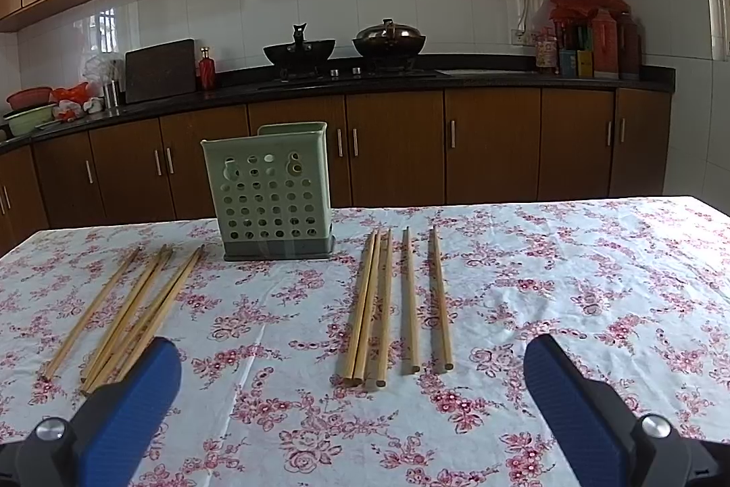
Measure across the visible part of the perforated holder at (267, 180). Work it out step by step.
Real size: about 13.1 cm
Edges: (212, 196), (328, 189)
Size in pixels = sqrt((328 - 212)^2 + (196 - 189)^2) = 116 px
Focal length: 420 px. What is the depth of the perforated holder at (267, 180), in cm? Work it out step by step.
Distance = focal length * real size / size in pixels = 420 * 13.1 / 116 = 47.4 cm
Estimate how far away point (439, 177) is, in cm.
164.8
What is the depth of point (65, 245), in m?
0.541
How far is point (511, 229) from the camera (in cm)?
51.5
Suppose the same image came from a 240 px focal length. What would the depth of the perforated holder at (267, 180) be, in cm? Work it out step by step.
Distance = focal length * real size / size in pixels = 240 * 13.1 / 116 = 27.1 cm
